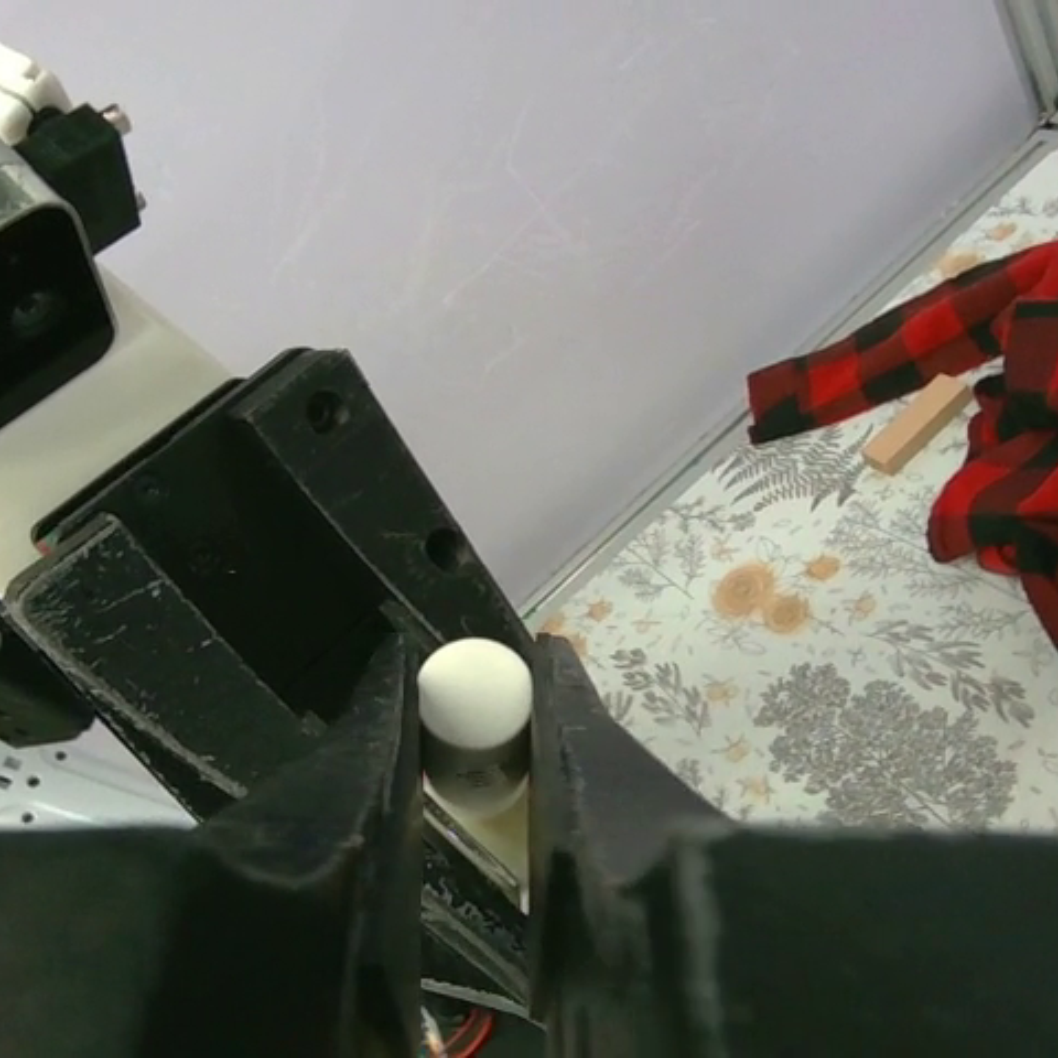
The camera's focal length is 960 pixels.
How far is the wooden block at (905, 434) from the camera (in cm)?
61.9
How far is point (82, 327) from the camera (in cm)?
16.0
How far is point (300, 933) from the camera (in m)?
0.048
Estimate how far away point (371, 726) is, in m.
0.105
